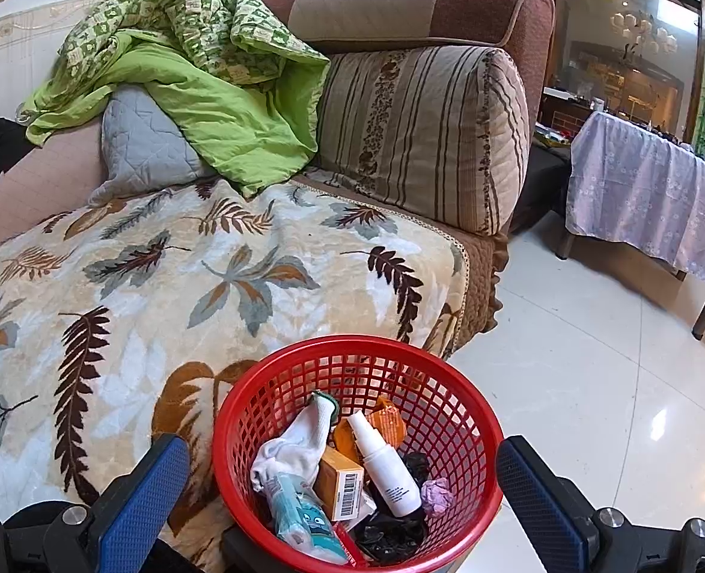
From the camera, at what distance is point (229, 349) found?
31.5 centimetres

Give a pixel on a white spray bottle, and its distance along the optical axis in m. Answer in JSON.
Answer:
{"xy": [389, 471], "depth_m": 0.273}

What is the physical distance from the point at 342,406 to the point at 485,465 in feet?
0.475

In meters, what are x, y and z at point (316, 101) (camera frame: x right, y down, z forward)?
(-0.077, -0.420, 0.757)

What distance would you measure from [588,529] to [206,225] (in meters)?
0.571

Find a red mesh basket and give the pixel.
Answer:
[446, 396]

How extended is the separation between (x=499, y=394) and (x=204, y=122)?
37.23 inches

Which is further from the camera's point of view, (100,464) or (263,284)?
(263,284)

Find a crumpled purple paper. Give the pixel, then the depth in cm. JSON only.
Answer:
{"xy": [437, 496], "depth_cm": 25.7}

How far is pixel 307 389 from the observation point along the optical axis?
0.316 meters

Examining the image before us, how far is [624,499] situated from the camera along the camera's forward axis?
57.6 centimetres

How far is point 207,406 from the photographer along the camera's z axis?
267 mm

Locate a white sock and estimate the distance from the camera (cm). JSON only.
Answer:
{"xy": [292, 447], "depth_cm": 27.2}

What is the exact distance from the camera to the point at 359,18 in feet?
2.141

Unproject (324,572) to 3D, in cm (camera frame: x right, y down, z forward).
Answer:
(-1.4, 15.0, 15.2)

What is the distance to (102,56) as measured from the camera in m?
0.598

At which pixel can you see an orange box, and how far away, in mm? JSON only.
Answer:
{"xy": [341, 483], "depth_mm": 249}

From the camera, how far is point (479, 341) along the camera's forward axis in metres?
1.032

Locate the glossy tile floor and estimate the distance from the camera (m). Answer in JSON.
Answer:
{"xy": [620, 426], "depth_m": 0.762}

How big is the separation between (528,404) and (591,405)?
215 mm

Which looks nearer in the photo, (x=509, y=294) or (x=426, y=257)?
(x=426, y=257)

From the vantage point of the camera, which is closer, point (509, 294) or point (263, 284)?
point (263, 284)

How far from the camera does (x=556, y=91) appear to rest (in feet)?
7.581
